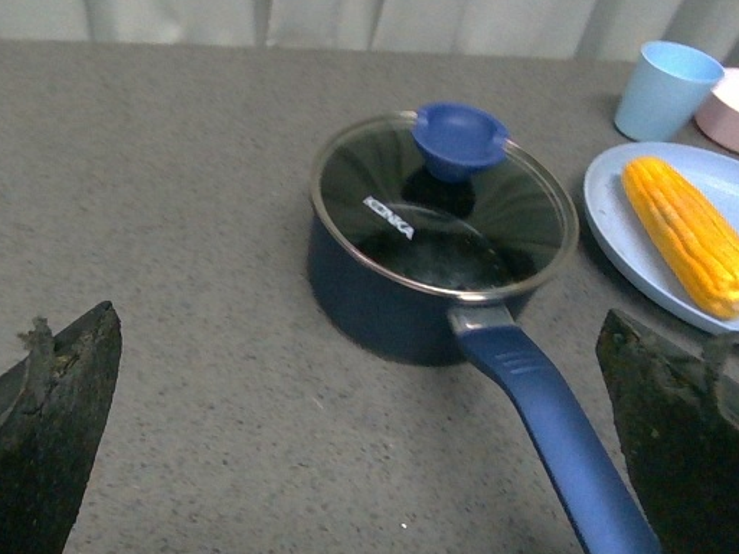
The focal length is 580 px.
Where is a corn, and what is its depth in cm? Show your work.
Pixel: (708, 255)
Endpoints: (665, 258), (720, 214)
Apparent size = sqrt((720 - 665)^2 + (258 - 214)^2) = 70 px
Actual size: about 4.9 cm
Distance = focal length * actual size / apparent size = 580 * 4.9 / 70 = 40.6 cm
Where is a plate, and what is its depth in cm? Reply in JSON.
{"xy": [732, 183], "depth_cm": 52.4}
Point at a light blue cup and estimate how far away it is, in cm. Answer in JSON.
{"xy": [650, 110], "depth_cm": 57.2}
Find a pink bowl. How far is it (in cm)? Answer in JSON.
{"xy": [729, 117], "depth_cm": 57.9}
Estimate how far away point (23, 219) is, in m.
0.437
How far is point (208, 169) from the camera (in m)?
0.501
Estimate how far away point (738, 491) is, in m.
0.071
